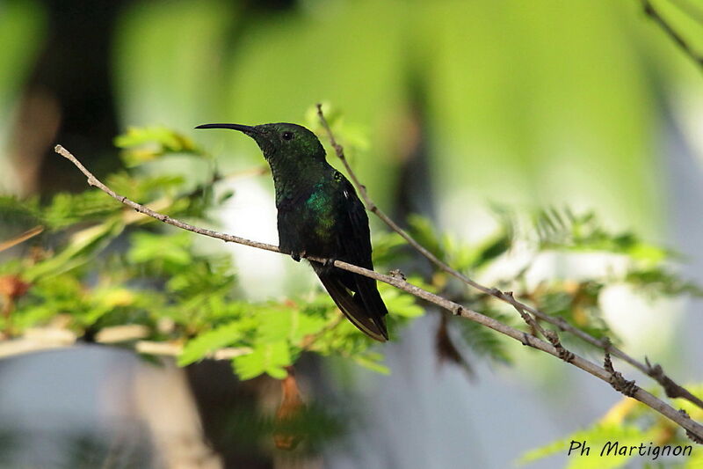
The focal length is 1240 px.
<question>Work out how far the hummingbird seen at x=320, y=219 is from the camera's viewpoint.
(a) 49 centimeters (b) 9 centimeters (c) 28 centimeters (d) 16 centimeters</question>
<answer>(a) 49 centimeters</answer>
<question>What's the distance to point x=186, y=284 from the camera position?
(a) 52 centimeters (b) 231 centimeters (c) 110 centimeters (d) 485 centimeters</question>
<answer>(a) 52 centimeters</answer>
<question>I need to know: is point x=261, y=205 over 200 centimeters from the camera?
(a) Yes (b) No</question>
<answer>(b) No</answer>
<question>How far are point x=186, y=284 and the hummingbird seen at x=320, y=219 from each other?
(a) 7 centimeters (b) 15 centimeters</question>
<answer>(a) 7 centimeters</answer>
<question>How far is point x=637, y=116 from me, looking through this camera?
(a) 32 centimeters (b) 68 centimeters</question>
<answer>(b) 68 centimeters</answer>
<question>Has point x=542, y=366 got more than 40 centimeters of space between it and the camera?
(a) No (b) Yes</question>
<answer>(b) Yes</answer>
